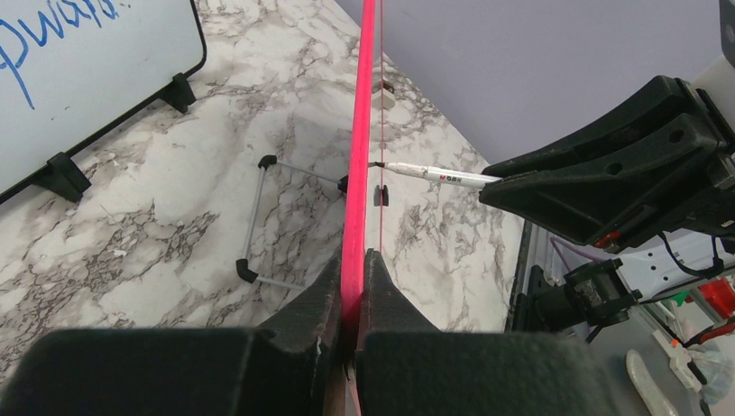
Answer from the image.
For this photo, is the spot at pixel (x=190, y=143) or the spot at pixel (x=11, y=148) closer to the camera? Answer: The spot at pixel (x=11, y=148).
For this photo, is the spot at pixel (x=149, y=21) or the spot at pixel (x=493, y=44) closer to the camera? Answer: The spot at pixel (x=149, y=21).
For this photo, is the spot at pixel (x=490, y=204) or the spot at pixel (x=556, y=130) closer to the camera? Answer: The spot at pixel (x=490, y=204).
The spot at pixel (x=693, y=115) is how far from the camera (cm)? Answer: 20.9 centimetres.
Could you tell me how far apart the spot at pixel (x=693, y=115) and the spot at pixel (x=490, y=204) really are (cm)? Answer: 12.1 centimetres.
